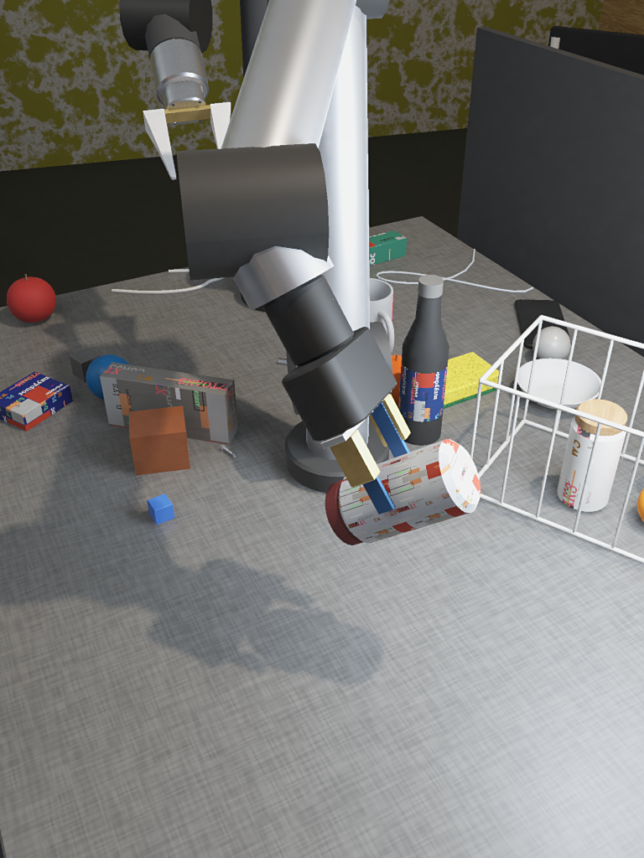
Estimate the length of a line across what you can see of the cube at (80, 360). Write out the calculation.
Real span ≈ 4.4 cm
Endpoints: (74, 373), (88, 347)
Span in pixels = sqrt((88 - 74)^2 + (373 - 347)^2) = 30 px
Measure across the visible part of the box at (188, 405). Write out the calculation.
Real span ≈ 18.4 cm
Endpoints: (103, 393), (237, 413)
Span in pixels = sqrt((237 - 103)^2 + (413 - 393)^2) = 135 px
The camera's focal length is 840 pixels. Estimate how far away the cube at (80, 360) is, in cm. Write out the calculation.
Depth = focal length * real span / span in pixels = 840 * 4.4 / 30 = 123.2 cm
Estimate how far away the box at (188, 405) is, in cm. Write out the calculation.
Depth = focal length * real span / span in pixels = 840 * 18.4 / 135 = 114.5 cm
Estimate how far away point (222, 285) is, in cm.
152.2
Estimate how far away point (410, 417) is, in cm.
111.5
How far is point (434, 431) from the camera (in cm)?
113.0
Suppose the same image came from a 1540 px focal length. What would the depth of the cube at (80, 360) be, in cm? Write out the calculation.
Depth = focal length * real span / span in pixels = 1540 * 4.4 / 30 = 225.9 cm
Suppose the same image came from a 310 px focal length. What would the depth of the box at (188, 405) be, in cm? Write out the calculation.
Depth = focal length * real span / span in pixels = 310 * 18.4 / 135 = 42.3 cm
